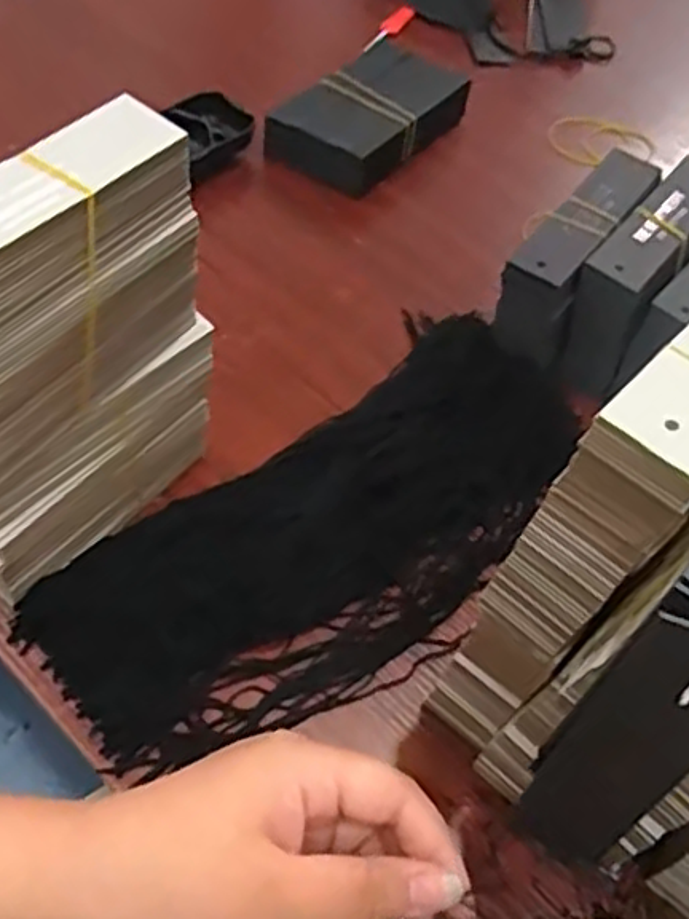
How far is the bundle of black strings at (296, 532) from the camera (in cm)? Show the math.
Endpoints: (90, 730), (558, 387)
Physical size ≈ 28.0 cm
Apparent size = √((558 − 90)² + (730 − 387)²) = 580 px
Focal length ≈ 920 px
Distance = focal length × physical size / apparent size = 920 × 28.0 / 580 = 44.4 cm
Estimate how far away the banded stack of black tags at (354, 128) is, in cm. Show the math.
Endpoints: (265, 156), (470, 81)
Physical size ≈ 15.1 cm
Apparent size = √((470 − 265)² + (156 − 81)²) = 218 px
Distance = focal length × physical size / apparent size = 920 × 15.1 / 218 = 63.7 cm
